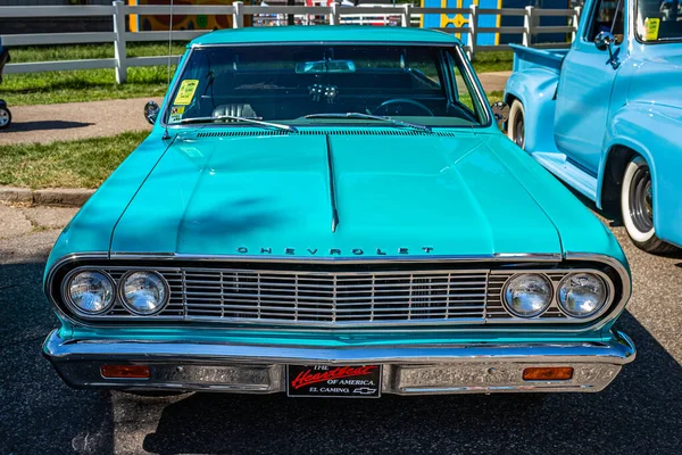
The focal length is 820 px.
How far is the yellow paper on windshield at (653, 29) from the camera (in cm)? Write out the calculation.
Edge pixels: (652, 17), (651, 41)
Physical size ≈ 16.3 cm
Apparent size = √((652 - 651)² + (41 - 17)²) = 24 px
Depth = focal length × physical size / apparent size = 820 × 16.3 / 24 = 556.9 cm
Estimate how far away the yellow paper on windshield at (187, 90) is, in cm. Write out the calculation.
Edge pixels: (191, 79), (180, 105)
Physical size ≈ 14.9 cm
Apparent size = √((191 - 180)² + (105 - 79)²) = 28 px
Depth = focal length × physical size / apparent size = 820 × 14.9 / 28 = 436.4 cm
